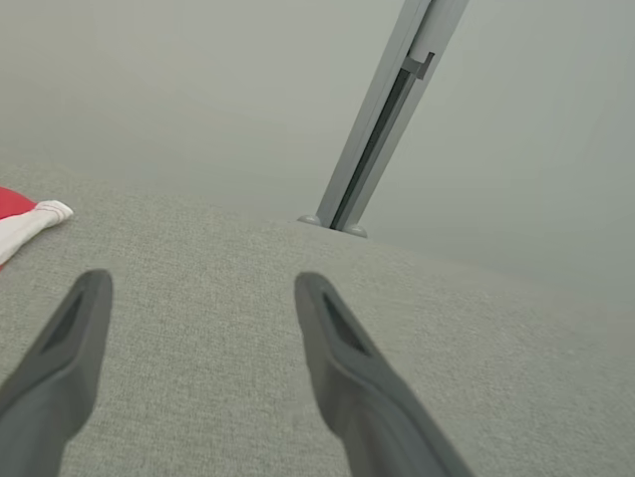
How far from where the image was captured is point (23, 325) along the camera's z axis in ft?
0.716

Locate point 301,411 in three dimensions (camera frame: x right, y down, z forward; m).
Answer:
(-0.008, 0.084, 0.240)

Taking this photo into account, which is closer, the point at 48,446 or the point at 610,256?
the point at 48,446

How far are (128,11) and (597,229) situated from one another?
29.96 inches

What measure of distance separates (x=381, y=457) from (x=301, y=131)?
0.656 m

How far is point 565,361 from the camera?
0.378 metres

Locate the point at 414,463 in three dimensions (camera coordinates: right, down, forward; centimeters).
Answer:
(1.2, 2.9, 6.6)

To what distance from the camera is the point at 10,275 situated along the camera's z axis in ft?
0.800

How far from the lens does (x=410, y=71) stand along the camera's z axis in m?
0.696

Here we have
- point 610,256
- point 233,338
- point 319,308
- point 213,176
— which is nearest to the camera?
point 319,308

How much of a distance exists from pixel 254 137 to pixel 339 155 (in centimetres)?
12.5

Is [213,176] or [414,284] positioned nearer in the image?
[414,284]

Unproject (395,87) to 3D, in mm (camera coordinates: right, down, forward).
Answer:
(106, -209, 720)

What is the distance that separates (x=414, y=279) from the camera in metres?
0.410

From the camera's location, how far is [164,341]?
24.4cm

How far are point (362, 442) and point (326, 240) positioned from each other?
35.0 centimetres

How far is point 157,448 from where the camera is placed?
0.634 ft

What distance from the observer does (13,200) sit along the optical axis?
289 millimetres

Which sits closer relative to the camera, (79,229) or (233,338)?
(233,338)

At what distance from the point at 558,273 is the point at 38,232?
823 mm

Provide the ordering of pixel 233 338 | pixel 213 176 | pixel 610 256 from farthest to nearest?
pixel 610 256 > pixel 213 176 > pixel 233 338

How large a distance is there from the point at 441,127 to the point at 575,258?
1.098 ft

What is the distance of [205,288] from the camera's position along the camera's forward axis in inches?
11.66
